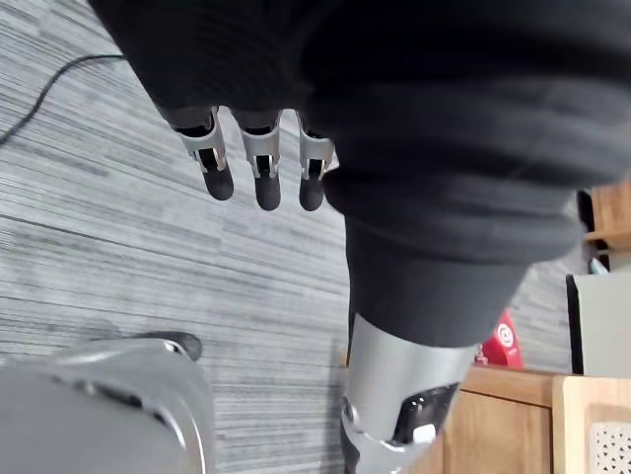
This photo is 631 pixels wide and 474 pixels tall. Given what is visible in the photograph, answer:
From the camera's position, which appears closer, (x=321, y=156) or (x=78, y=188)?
(x=321, y=156)

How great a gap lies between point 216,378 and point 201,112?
22.17 inches

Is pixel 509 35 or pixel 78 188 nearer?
pixel 509 35

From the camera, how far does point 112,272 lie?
1.664ft

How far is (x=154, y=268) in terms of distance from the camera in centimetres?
53.9

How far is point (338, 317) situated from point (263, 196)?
58.4cm

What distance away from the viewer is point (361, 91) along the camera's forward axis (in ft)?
0.162

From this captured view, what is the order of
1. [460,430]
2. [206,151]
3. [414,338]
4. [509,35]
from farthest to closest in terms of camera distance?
[460,430]
[206,151]
[414,338]
[509,35]

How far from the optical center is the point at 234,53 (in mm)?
64

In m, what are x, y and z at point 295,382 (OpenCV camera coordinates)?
(-0.061, 0.296, 0.646)

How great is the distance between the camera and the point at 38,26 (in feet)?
1.662

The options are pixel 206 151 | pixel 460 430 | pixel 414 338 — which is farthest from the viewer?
pixel 460 430

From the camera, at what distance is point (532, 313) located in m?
1.300

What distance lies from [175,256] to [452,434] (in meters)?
0.587

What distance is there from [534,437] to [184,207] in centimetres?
68.1

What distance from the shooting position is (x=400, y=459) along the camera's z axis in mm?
86

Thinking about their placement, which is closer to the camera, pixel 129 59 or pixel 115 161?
pixel 129 59

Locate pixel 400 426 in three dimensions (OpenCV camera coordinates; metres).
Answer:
(0.020, 0.047, 0.079)

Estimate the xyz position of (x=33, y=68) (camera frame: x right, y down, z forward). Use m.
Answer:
(-0.489, -0.299, 0.494)

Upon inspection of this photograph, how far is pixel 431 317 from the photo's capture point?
0.200 ft

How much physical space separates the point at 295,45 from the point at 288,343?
64.9cm

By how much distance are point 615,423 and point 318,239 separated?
0.586m

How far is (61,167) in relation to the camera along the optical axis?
49.5 cm
